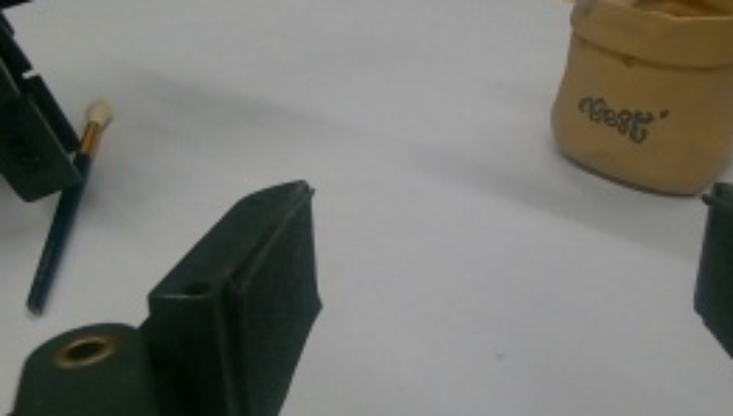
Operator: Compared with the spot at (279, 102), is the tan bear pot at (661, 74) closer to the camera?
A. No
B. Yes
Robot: B.
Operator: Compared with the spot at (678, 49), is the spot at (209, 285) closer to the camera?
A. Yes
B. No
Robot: A.
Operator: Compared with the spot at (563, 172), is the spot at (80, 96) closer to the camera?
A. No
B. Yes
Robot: A.
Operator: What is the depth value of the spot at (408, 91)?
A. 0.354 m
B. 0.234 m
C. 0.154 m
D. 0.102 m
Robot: A.
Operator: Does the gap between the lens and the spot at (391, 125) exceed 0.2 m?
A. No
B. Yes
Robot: B.
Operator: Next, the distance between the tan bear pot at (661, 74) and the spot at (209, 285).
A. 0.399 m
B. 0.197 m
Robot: B.
